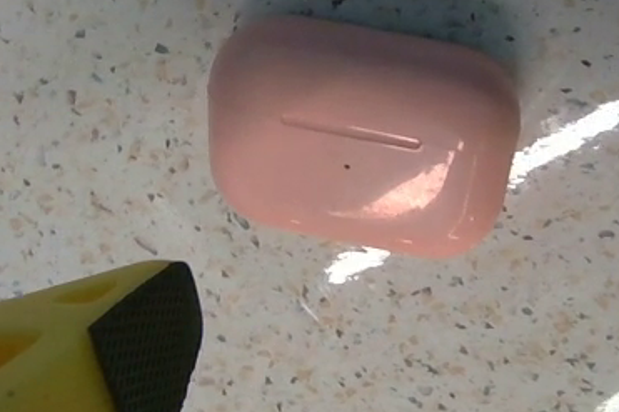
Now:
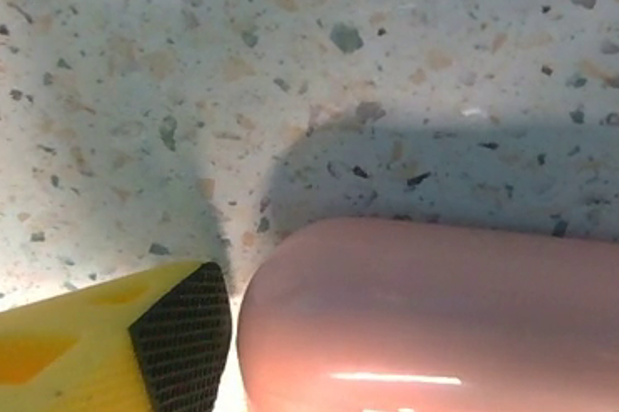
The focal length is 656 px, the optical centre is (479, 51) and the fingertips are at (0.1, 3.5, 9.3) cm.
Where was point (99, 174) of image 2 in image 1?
out of view
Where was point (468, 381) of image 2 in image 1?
[353, 108]
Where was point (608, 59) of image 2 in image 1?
out of view
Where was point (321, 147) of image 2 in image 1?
out of view
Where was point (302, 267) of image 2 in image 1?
[254, 38]
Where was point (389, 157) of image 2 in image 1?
out of view
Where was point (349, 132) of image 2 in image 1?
out of view
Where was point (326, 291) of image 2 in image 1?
[268, 50]
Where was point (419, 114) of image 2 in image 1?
out of view
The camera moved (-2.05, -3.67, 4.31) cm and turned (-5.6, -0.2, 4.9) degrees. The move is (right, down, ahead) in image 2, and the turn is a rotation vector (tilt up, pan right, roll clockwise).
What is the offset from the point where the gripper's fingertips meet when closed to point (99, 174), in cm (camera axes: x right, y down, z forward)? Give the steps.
In image 1: out of view, so can't triangulate
Estimated depth: about 8.8 cm
Right of the camera = (x - centre x) * depth / focal length = (99 - 479) * 8.8 / 656 = -5.1 cm
Down from the camera = (y - centre y) * depth / focal length = (174 - 51) * 8.8 / 656 = 1.7 cm
Offset = (right, down, depth) - fingertips = (-5.1, 1.7, 8.8) - (0.1, 3.5, 9.3) = (-5.2, -1.8, -0.5) cm
Would closing now pinch that exact spot? no
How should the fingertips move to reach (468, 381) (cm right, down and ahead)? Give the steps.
In image 1: (353, 108)
Lens distortion: small
Corrected for the turn = (353, 108) rotated by (5.6, 0.2, -4.9) degrees = (358, 54)
Disparity in y = 54 - 381 = -327 px
Pixels from centre = 54 - 51 = 3 px
Depth = (focal length * move down - pixels from centre * move ahead) / disparity = (656 * (-3.67) - 3 * 4.31) / (-327) = (-2407.52 - 12.93) / (-327) = -2420.45 / (-327) = 7.4 cm
Right of the camera = (x - centre x) * depth / focal length = (468 - 479) * 7.4 / 656 = -0.1 cm
Down from the camera = (y - centre y) * depth / focal length = (381 - 51) * 7.4 / 656 = 3.7 cm
Offset = (right, down, depth) - fingertips = (-0.1, 3.7, 7.4) - (0.1, 3.5, 9.3) = (-0.2, 0.2, -1.9) cm
Would closing now pinch that exact spot? yes
